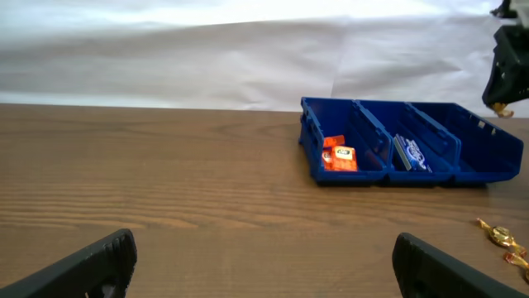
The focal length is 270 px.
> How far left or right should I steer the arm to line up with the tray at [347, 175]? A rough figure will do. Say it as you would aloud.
Eleven centimetres to the right
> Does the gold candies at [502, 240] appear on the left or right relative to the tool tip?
Right
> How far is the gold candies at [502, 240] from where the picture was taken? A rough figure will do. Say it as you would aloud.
Thirty-one centimetres
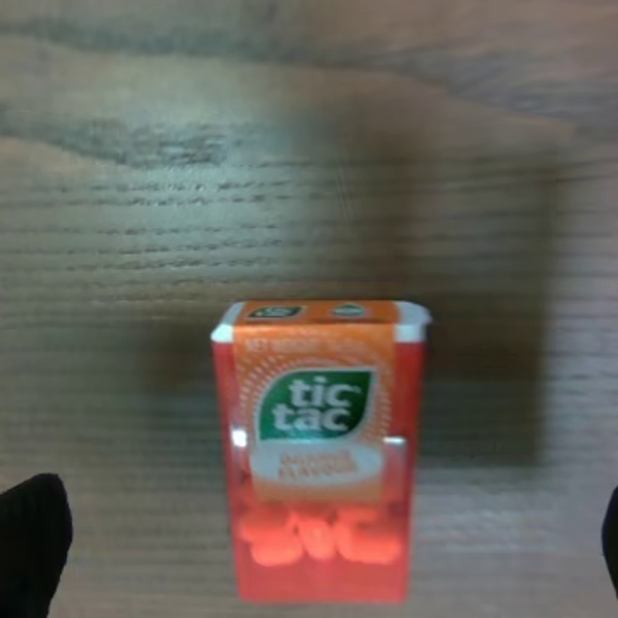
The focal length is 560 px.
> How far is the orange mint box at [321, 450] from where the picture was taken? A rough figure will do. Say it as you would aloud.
Ten centimetres
